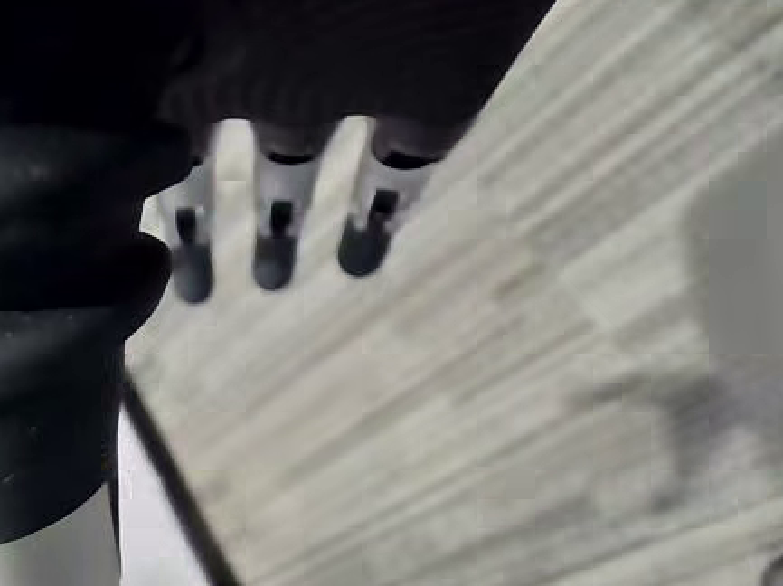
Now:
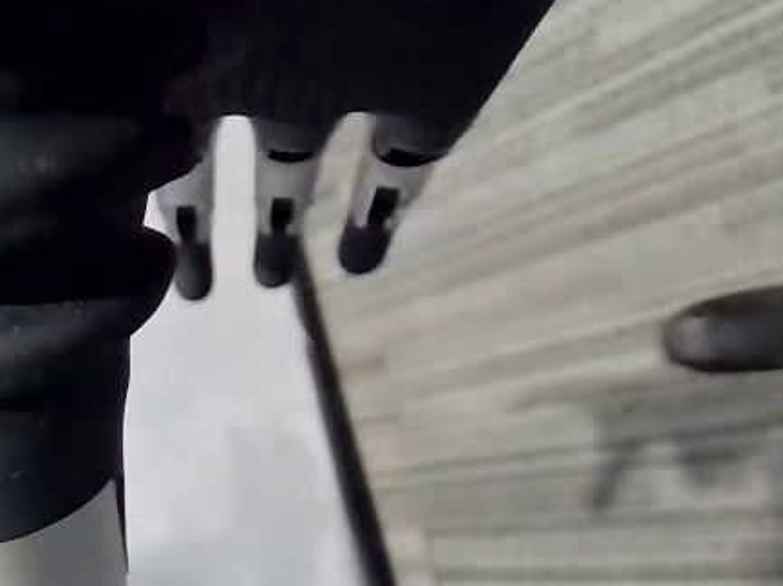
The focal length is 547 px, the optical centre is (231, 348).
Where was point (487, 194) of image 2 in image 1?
[254, 336]
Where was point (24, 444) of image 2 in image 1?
on the gripper
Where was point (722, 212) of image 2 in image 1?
[389, 319]
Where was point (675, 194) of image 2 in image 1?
[359, 313]
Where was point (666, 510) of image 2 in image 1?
[440, 554]
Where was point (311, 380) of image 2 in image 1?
[173, 516]
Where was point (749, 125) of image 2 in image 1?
[384, 258]
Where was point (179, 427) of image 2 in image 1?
out of view
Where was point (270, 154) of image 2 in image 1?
on the gripper
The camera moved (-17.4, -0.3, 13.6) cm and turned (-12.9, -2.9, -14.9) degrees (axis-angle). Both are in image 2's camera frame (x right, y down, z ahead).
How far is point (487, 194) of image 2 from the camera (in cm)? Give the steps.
Same point in image 1: (254, 336)
Lens distortion: small
Without the rotation = (254, 336) rotated by (12.9, 2.9, 14.9) degrees = (301, 221)
Parallax in x = 301 - 487 = -186 px
Pixels from centre = 301 - 231 = 70 px
Depth = (focal length · move right - pixels from centre · move ahead) / parallax = (547 · (-17.4) - 70 · 13.6) / (-186) = (-9517.8 - 952) / (-186) = -10469.8 / (-186) = 56.3 cm
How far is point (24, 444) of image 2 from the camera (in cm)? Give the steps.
Same point in image 1: it moves with the camera, so can't triangulate
Depth ≈ 6.1 cm
